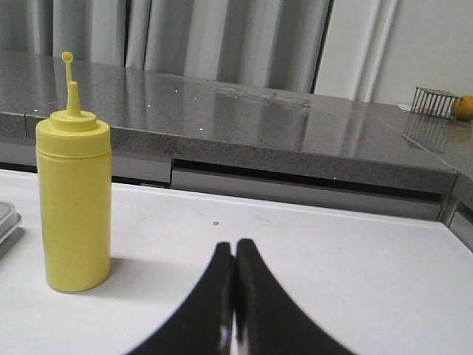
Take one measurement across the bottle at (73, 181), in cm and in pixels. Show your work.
True size: about 19.8 cm
Edges: (73, 81), (73, 291)
Size in pixels = 291 - 81 = 210 px
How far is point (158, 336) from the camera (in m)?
0.067
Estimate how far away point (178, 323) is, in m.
0.071
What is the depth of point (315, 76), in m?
1.154
